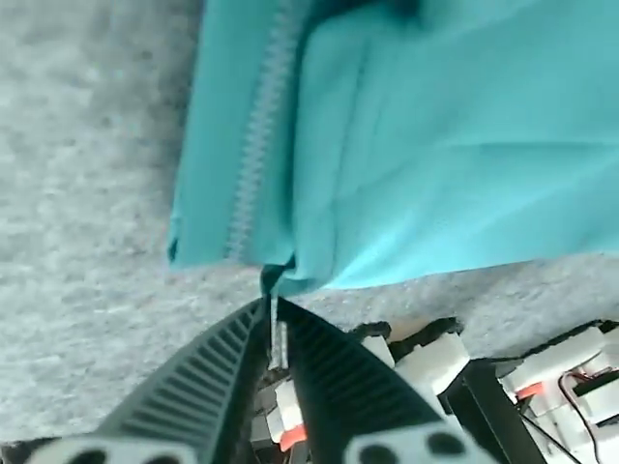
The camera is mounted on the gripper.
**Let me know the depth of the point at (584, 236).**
approx. 17.5 cm

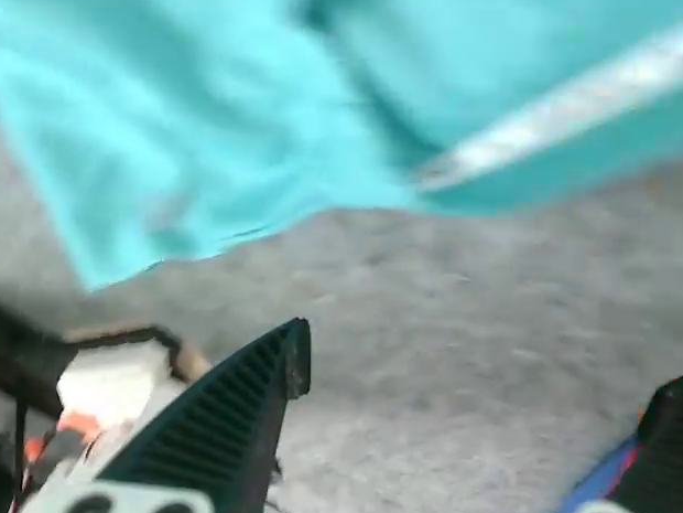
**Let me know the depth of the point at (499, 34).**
approx. 13.4 cm

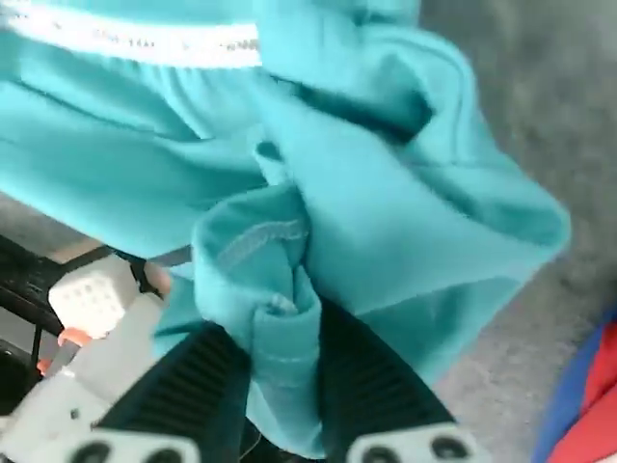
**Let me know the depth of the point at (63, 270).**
approx. 24.4 cm

